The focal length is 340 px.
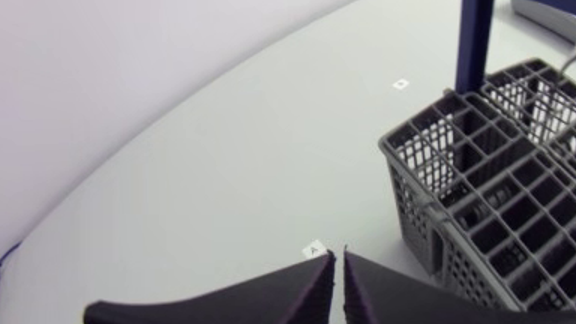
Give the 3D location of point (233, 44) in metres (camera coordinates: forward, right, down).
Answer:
(0.562, -0.100, -0.203)

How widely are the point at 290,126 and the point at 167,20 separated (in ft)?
0.901

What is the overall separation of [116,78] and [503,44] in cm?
58.8

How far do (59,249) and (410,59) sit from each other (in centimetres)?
60.1

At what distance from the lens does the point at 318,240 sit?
0.304 metres

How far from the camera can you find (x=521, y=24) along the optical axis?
0.407 m

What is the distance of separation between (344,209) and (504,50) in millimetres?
322

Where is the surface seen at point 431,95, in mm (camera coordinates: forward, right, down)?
(371, 167, -81)

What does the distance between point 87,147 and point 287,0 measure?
0.432 metres

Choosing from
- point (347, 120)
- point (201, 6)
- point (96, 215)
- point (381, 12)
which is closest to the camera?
point (347, 120)

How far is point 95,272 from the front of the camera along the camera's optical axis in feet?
1.250

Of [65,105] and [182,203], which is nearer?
[182,203]

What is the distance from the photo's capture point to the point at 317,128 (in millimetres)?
399

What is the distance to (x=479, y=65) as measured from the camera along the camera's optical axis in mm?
181

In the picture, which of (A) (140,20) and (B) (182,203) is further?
(A) (140,20)

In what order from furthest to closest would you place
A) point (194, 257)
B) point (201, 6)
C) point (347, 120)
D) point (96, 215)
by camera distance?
point (201, 6) > point (96, 215) > point (347, 120) > point (194, 257)

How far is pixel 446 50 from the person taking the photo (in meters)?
0.419

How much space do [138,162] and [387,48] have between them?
0.410 meters

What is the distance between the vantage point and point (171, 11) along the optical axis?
1.569ft

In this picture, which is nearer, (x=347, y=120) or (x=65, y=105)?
(x=347, y=120)

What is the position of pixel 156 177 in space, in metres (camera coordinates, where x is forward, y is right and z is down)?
(0.450, -0.184, 0.021)

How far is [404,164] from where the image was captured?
0.184 meters

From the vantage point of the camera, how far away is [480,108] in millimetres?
187
